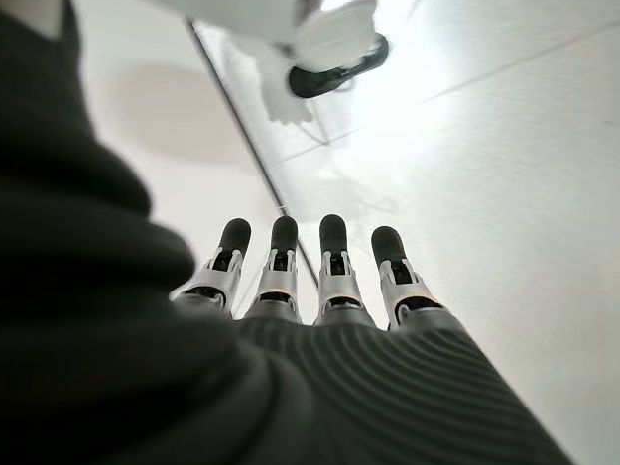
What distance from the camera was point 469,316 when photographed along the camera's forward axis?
649mm

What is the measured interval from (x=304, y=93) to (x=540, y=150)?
40.4 cm

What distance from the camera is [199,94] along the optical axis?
45.9 cm

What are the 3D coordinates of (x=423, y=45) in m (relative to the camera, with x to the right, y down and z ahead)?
(0.177, -0.297, 0.484)

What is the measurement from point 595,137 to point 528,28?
0.667ft

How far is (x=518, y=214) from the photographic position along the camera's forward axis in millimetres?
562

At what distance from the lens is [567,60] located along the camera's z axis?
46.5 cm

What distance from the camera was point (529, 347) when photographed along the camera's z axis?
0.66 m

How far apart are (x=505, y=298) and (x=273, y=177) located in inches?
20.73

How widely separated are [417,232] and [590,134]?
0.30 meters

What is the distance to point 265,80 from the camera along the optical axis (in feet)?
1.71

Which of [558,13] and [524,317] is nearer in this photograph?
[558,13]

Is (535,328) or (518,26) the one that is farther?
(535,328)

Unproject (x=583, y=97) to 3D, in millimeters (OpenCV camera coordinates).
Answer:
(419, -207, 479)

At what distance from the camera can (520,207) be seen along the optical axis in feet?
1.83

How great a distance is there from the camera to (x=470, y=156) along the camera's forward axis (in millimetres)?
536

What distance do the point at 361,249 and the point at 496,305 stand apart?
29.5 centimetres

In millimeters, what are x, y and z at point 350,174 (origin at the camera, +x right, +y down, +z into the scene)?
(76, -111, 569)

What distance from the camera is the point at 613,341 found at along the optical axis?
0.61 meters

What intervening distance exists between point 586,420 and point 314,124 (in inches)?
35.88
